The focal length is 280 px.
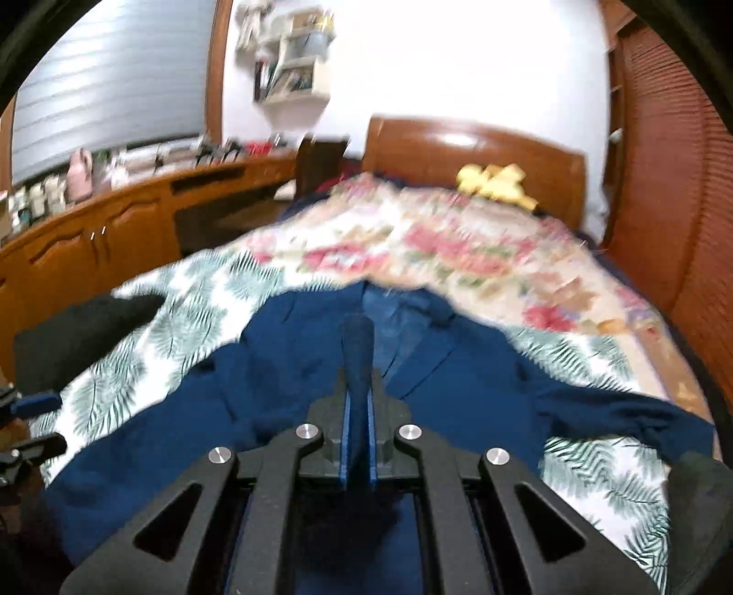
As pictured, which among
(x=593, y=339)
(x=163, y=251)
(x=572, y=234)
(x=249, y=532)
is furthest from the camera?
(x=572, y=234)

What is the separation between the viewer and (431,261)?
30.19 inches

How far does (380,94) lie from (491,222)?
3.937ft

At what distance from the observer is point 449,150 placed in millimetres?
1485

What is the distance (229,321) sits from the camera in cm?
46.0

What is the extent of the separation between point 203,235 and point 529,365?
58.10 inches

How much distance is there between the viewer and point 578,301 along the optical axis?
0.578 metres

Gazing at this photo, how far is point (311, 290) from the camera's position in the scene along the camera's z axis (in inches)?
21.60

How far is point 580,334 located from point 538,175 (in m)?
1.346

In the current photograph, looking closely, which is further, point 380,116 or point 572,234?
point 380,116

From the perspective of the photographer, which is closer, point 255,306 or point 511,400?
point 511,400

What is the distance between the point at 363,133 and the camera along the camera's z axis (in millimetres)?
1702

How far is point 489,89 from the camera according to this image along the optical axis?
1.243 m

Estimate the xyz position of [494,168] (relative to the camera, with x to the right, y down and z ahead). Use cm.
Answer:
(78.5, -82.4, 138.5)

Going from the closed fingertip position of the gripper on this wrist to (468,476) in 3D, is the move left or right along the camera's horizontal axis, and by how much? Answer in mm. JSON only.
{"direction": "right", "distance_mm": 28}

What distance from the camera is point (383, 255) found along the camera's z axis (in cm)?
76.9

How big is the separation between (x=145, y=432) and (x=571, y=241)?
5.338 feet

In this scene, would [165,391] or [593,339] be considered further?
[593,339]

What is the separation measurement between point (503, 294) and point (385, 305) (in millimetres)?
320

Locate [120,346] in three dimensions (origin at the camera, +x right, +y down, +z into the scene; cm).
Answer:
(-40.9, 6.5, 35.1)

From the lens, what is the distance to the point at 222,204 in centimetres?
133.1

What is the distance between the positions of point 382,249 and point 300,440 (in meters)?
0.769

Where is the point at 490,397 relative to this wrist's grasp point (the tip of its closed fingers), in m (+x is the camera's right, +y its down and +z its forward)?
(0.169, 0.080, 0.202)

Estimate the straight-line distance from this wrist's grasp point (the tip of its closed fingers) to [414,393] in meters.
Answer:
0.247

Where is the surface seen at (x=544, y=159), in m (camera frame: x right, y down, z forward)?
(1.117, -0.907, 1.274)

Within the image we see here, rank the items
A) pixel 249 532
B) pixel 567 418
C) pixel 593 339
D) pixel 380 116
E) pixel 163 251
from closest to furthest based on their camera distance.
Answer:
pixel 249 532 → pixel 567 418 → pixel 593 339 → pixel 163 251 → pixel 380 116

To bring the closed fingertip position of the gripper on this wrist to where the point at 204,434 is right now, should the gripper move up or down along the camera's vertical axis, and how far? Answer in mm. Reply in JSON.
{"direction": "down", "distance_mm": 102}
